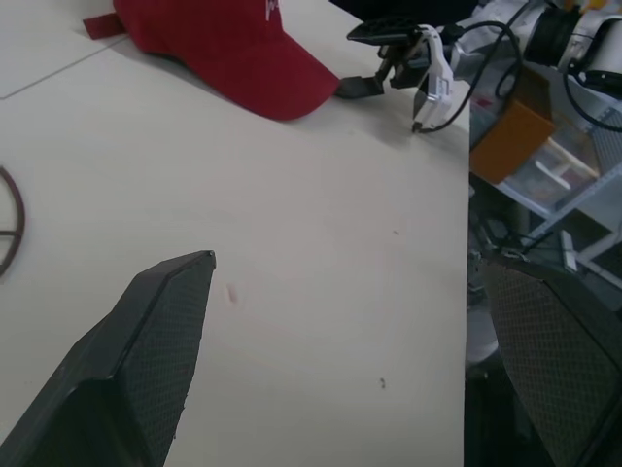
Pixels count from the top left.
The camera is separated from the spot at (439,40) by 40 centimeters.
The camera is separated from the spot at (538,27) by 40 centimeters.
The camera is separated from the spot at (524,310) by 8 centimeters.
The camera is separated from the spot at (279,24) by 39 centimeters.
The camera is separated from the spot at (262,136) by 36 centimeters.
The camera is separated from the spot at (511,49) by 42 centimeters.
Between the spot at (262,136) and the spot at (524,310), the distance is 31 centimeters.
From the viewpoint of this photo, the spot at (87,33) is 35 centimeters away.
